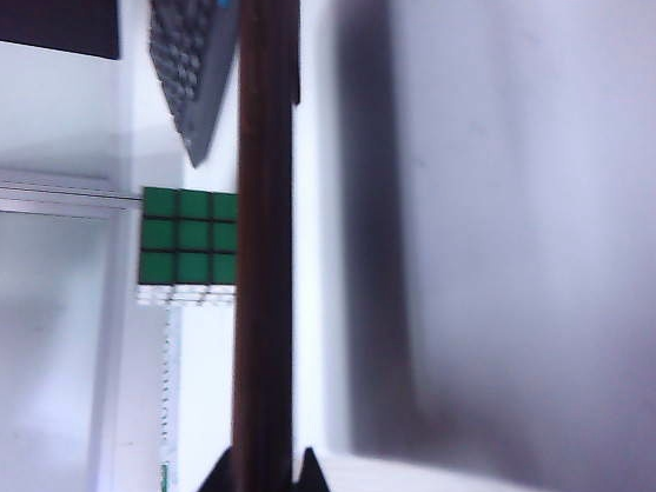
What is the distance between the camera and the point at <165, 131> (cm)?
about 76.5 centimetres
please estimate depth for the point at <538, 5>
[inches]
about 3.6 inches
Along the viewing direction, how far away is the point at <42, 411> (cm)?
about 78.0 centimetres
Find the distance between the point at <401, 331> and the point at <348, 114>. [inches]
about 3.0 inches
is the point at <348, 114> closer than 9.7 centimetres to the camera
nope
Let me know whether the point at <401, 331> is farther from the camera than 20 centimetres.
nope
